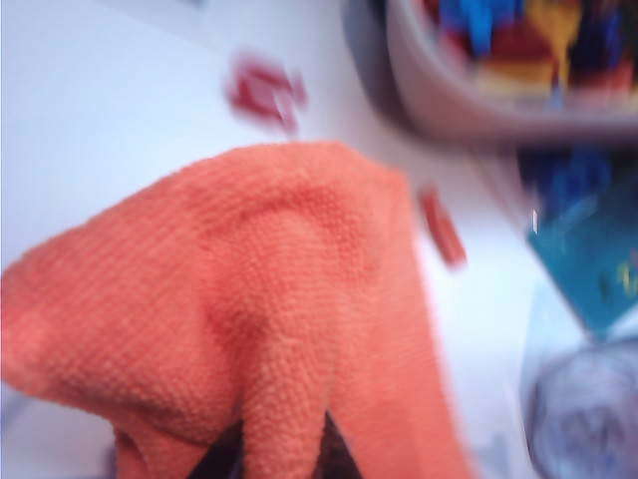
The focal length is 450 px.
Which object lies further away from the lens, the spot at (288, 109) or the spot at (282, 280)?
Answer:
spot at (288, 109)
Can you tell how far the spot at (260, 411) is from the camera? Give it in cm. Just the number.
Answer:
8.2
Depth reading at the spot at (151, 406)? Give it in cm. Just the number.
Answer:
8.6
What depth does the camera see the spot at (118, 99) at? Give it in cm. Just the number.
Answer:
17.8
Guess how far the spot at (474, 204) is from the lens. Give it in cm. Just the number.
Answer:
19.9
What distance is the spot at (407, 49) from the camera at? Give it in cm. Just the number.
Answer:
15.8
